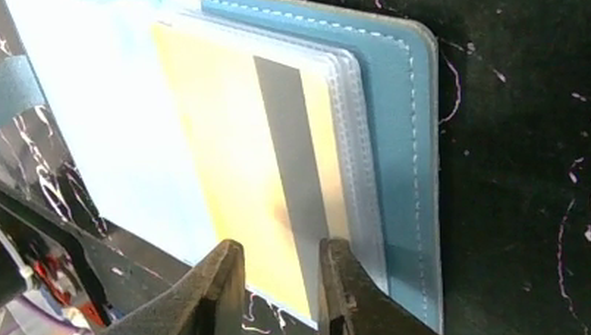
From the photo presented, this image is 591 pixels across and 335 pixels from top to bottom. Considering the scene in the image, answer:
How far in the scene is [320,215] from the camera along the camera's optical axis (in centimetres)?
14.6

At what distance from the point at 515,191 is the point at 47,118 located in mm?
225

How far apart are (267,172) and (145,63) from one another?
0.044 metres

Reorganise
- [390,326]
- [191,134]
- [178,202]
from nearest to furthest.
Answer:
[390,326], [191,134], [178,202]

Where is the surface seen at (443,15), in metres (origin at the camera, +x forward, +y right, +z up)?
(0.108, 0.025, 0.026)

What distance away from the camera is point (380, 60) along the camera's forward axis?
0.116 m

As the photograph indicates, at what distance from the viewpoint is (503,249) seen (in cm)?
12.6

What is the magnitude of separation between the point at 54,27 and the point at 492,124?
0.136 meters

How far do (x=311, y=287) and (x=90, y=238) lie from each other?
0.215m

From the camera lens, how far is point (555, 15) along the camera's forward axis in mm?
94

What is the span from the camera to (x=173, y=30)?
14.7 centimetres

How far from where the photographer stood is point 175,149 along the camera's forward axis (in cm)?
17.7

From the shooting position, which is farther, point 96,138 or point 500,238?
point 96,138

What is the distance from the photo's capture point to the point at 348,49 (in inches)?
4.70

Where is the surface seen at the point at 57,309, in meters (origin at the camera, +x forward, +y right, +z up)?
(0.465, -0.173, -0.103)

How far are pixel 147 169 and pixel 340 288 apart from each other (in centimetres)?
10.7

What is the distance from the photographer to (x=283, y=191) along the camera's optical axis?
0.494ft

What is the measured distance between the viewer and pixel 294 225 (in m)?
0.156

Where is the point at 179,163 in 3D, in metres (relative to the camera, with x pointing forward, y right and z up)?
(0.181, -0.033, 0.001)

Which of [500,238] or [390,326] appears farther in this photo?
[500,238]

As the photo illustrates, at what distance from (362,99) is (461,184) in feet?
0.085

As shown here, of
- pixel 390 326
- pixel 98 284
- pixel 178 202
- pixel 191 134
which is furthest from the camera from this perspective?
pixel 98 284

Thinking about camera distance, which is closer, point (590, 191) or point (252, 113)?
point (590, 191)
